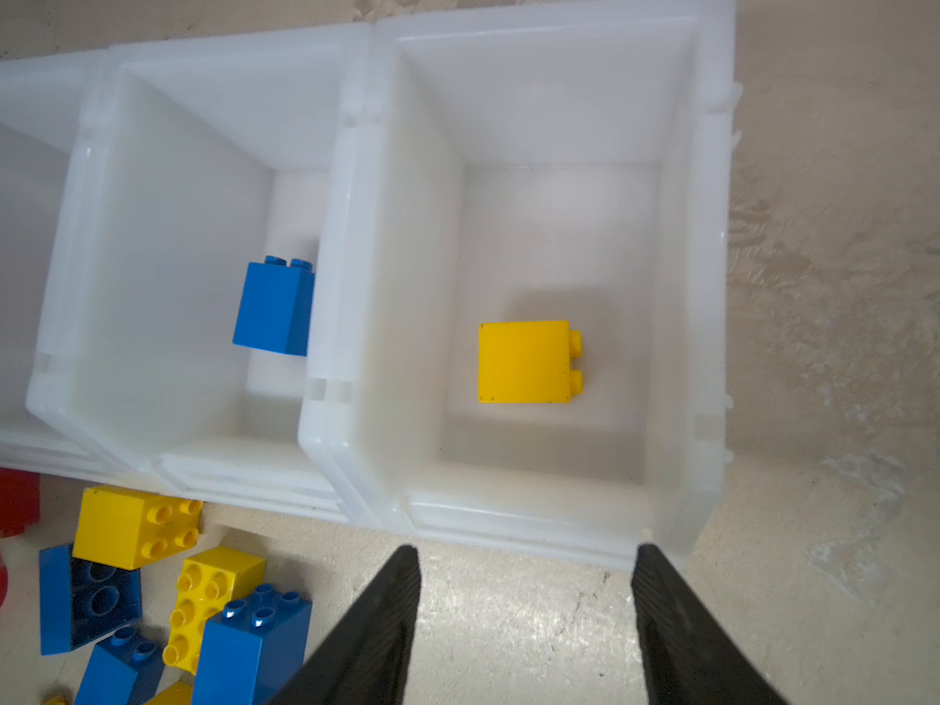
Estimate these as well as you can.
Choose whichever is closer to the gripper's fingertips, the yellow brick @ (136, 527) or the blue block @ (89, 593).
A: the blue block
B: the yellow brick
B: the yellow brick
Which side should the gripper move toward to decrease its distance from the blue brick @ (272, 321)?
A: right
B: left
B: left
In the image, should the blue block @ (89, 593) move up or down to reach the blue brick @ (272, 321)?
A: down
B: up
B: up
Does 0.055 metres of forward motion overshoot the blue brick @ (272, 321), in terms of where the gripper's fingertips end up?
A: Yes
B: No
B: No
